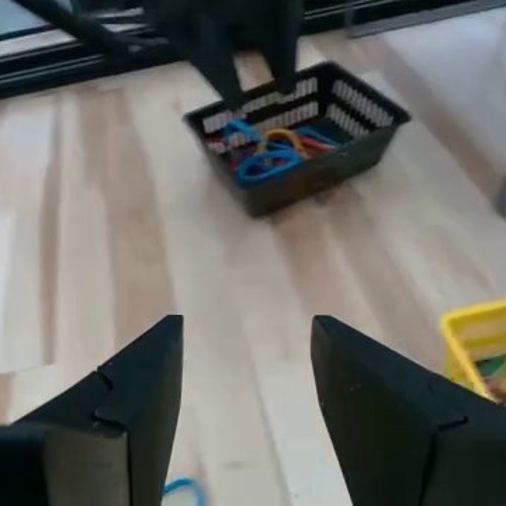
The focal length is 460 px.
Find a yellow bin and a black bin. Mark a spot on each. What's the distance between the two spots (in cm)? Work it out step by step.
Yellow bin: at (492, 329), depth: about 25.1 cm
Black bin: at (333, 104), depth: about 43.1 cm
Offset across the image: about 18.8 cm
Depth offset = 43.1 - 25.1 = 18.0 cm
Total distance = sqrt(offset across the image^2 + depth offset^2) = sqrt(18.8^2 + 18.0^2) = 26.0 cm
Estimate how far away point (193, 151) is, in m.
0.450
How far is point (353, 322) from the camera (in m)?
0.312
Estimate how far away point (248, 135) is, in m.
0.423
